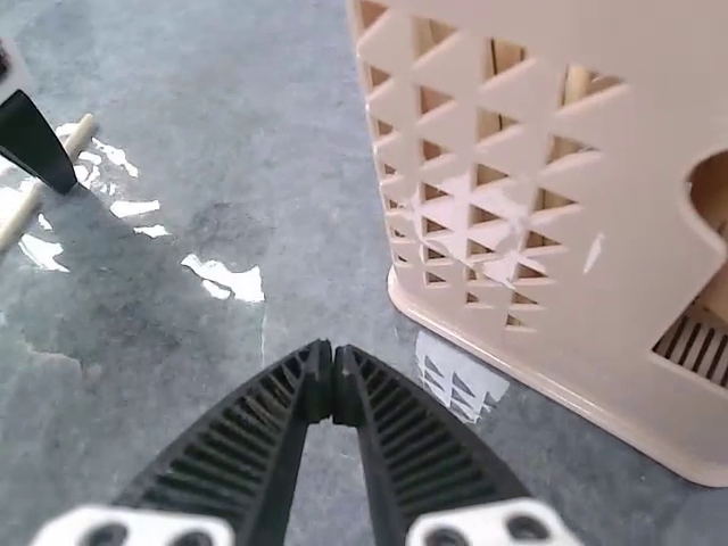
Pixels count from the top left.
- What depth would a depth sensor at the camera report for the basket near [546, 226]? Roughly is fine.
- 0.12 m.
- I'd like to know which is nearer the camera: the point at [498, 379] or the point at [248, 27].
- The point at [498, 379].
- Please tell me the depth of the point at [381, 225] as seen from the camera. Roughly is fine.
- 0.24 m.
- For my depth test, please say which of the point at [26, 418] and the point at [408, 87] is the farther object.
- The point at [26, 418].
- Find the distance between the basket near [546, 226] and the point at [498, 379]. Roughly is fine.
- 0.09 m.
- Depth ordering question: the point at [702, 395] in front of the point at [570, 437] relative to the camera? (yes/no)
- Yes.
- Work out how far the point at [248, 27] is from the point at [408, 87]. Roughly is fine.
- 0.27 m.
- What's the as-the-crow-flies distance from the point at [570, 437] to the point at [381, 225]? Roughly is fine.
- 0.12 m.
